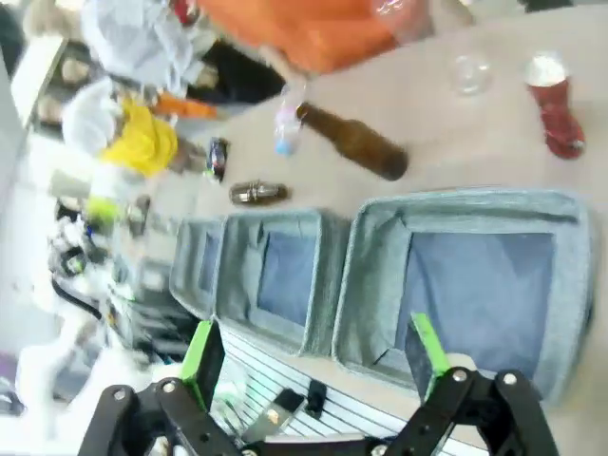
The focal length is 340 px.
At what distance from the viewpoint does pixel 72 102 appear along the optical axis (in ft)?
6.240

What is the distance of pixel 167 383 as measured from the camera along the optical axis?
3.62 inches

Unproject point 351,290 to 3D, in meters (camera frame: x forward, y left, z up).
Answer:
(0.443, -0.061, -0.073)

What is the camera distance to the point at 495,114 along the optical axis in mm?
395

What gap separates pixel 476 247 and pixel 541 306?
0.361 feet

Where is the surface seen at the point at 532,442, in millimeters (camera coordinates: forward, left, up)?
(63, -58, -53)

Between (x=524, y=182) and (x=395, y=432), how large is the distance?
1.589 feet

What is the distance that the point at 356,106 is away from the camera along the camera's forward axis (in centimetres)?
60.8

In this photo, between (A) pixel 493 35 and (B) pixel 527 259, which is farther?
(A) pixel 493 35

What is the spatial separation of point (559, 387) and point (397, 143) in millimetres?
412

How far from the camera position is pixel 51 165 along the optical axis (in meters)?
4.284

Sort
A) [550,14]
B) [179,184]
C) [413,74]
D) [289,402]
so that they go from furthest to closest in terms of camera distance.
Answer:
1. [179,184]
2. [289,402]
3. [413,74]
4. [550,14]

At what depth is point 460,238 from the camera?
1.319 ft

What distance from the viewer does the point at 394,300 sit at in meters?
0.457

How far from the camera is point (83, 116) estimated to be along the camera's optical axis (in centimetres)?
191.8

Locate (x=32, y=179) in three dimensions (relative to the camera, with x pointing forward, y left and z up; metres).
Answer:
(4.079, 4.198, 0.853)

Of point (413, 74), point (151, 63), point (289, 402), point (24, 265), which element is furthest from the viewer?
point (24, 265)

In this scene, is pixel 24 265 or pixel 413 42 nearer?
pixel 413 42

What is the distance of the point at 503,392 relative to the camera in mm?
82

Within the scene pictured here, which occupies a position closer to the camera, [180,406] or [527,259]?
[180,406]

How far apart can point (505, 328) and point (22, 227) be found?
18.320 ft

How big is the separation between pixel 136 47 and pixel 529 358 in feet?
4.510

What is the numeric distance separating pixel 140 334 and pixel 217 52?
1.954 meters
